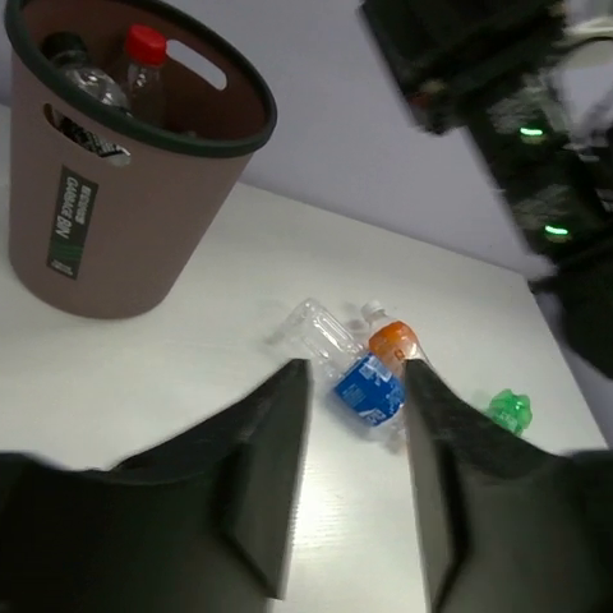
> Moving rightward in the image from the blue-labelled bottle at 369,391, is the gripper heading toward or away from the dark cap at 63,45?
away from
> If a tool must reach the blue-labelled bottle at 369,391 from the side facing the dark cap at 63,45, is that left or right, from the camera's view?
left
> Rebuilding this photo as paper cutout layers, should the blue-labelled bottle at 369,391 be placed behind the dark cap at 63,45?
yes
